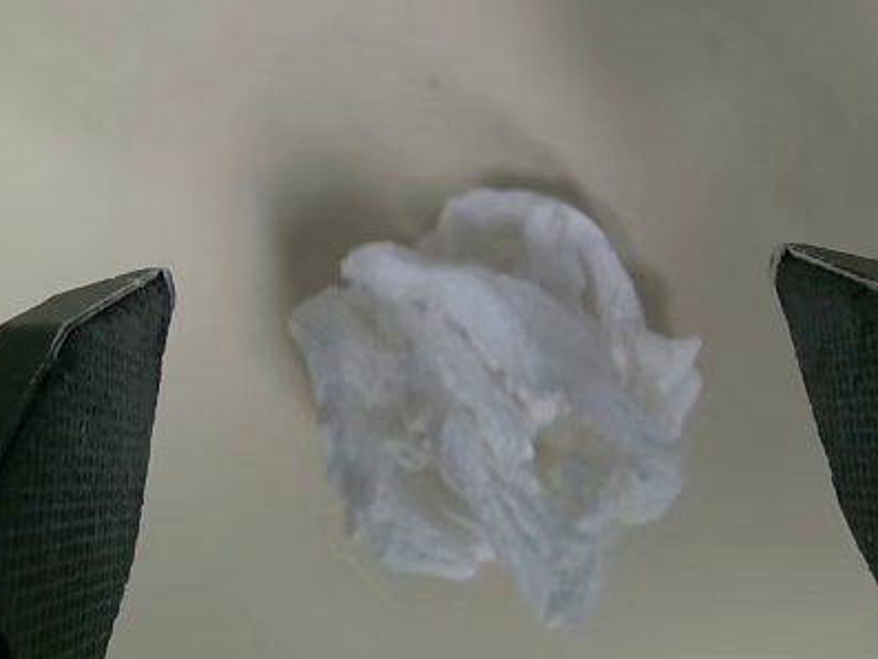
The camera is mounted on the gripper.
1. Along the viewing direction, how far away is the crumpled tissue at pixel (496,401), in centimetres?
Approx. 11.9 cm.
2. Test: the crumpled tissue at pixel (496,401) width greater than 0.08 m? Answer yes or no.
No.
